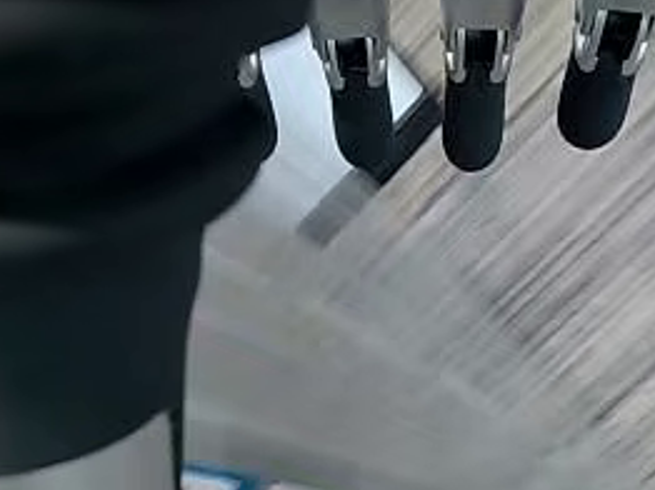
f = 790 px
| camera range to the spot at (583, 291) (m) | 0.70 |
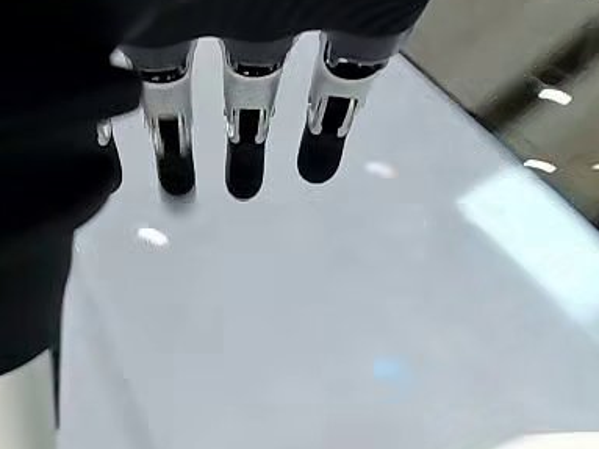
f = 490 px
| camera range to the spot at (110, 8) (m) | 0.05 |
